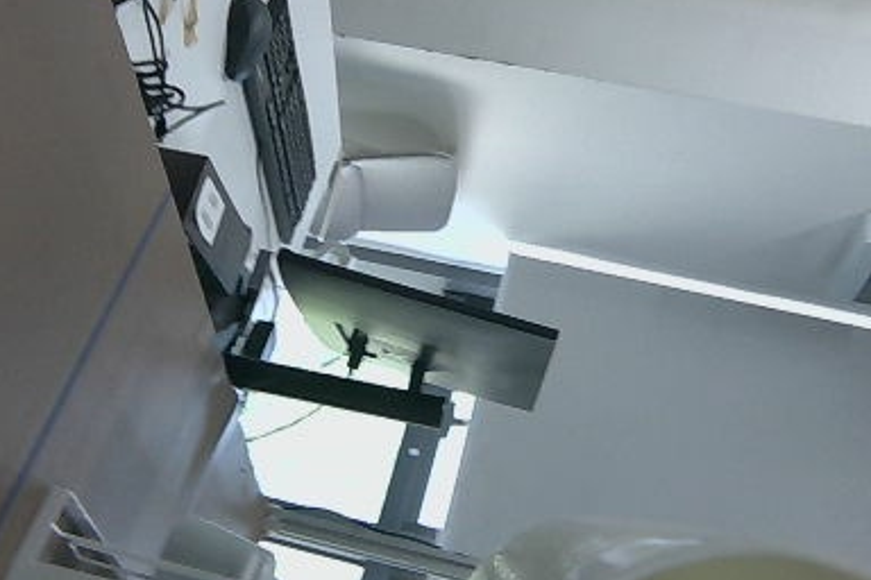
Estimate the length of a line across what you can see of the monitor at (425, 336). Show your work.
Real size ≈ 30.8 cm
Opposite edges: (291, 297), (544, 371)
Size in pixels = √((544 − 291)² + (371 − 297)²) = 264 px
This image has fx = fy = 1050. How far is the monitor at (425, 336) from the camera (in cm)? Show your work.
Distance = focal length × real size / size in pixels = 1050 × 30.8 / 264 = 122.5 cm
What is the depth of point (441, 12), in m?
2.53
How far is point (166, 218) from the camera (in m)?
0.89
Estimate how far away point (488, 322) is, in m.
1.09
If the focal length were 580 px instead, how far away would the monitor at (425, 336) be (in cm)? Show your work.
Distance = focal length × real size / size in pixels = 580 × 30.8 / 264 = 67.7 cm
